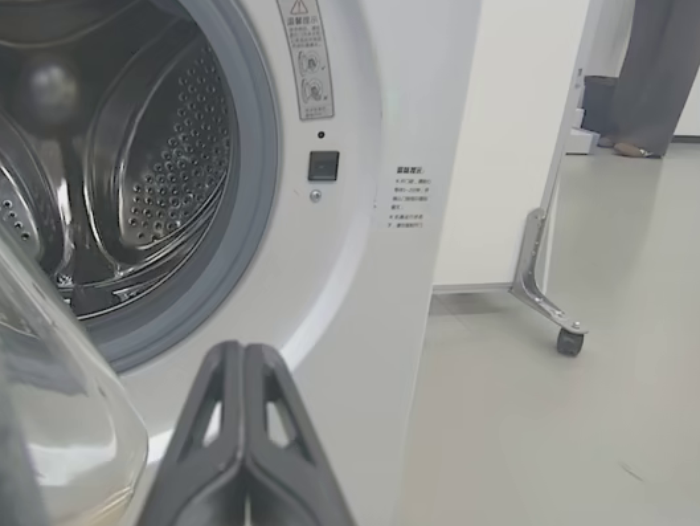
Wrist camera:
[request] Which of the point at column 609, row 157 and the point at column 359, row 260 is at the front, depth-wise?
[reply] The point at column 359, row 260
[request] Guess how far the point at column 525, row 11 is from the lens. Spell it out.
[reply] One thousand one hundred fifty-five millimetres
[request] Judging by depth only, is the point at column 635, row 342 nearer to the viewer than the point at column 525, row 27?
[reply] No
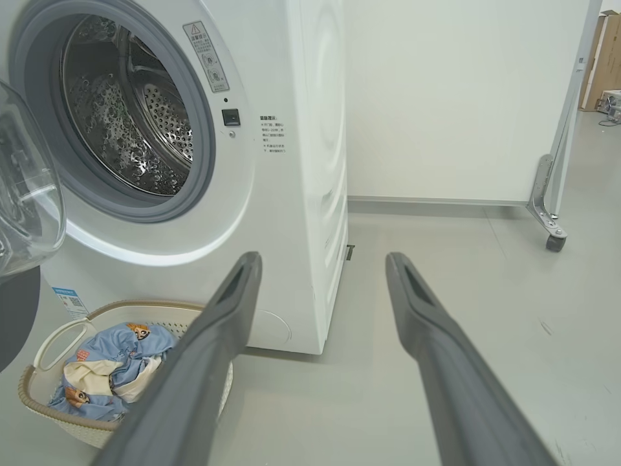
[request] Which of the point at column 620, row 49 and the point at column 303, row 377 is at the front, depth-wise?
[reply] The point at column 303, row 377
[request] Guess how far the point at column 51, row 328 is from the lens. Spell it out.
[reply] Seven hundred forty-five millimetres
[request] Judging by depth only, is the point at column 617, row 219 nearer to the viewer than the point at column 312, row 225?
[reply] No
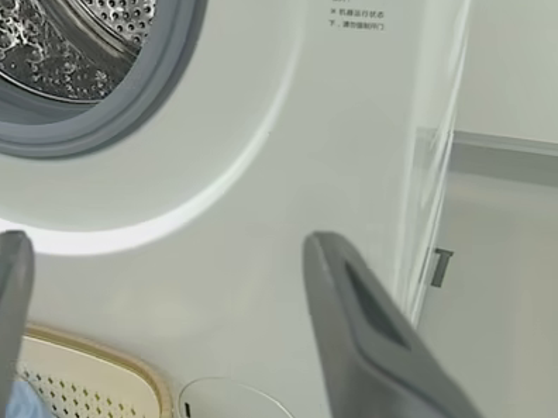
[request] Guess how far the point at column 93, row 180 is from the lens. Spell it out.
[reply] Five hundred ten millimetres
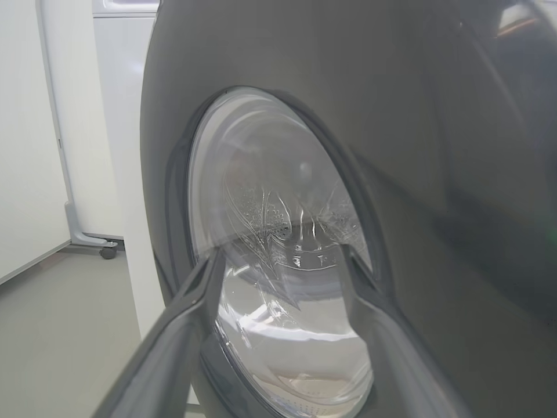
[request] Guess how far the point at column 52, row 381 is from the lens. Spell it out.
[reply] Six hundred nine millimetres
